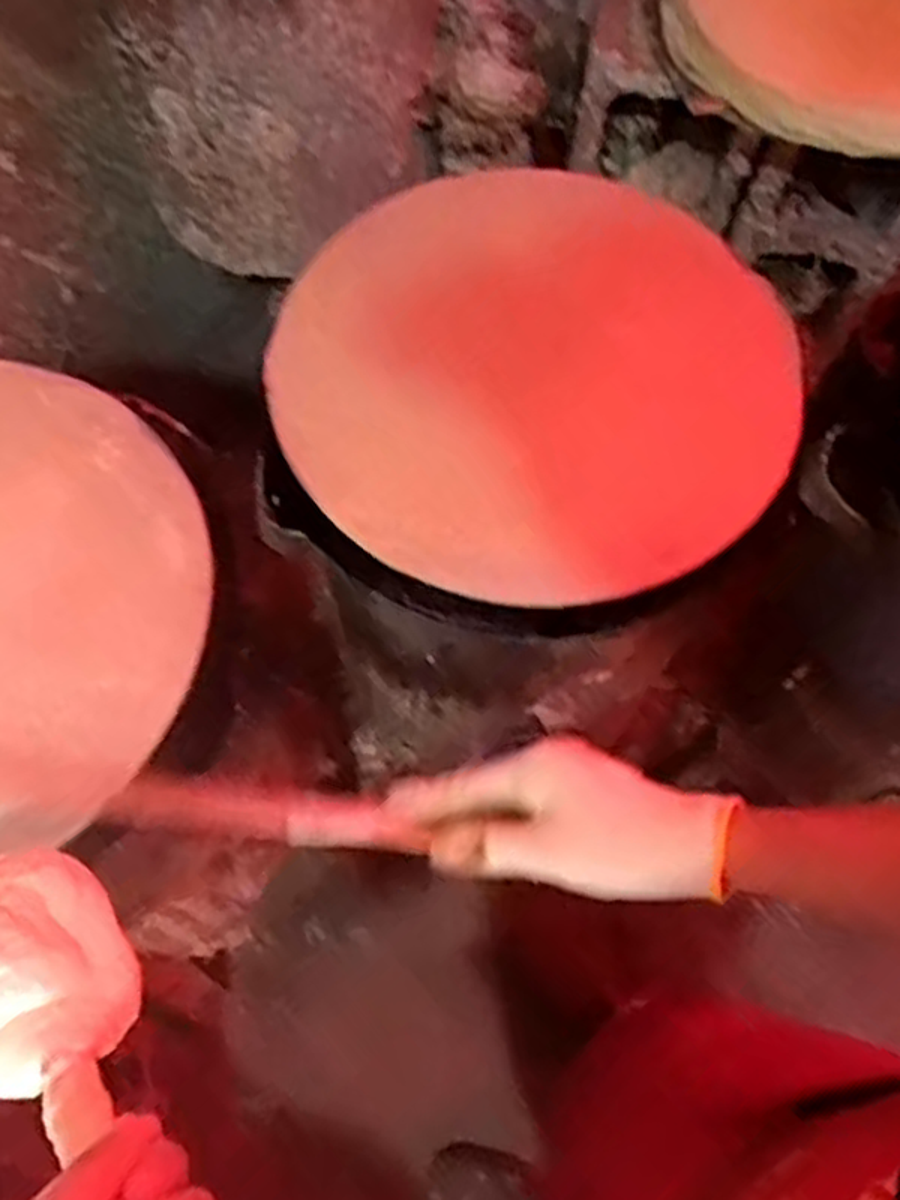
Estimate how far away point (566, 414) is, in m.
0.64
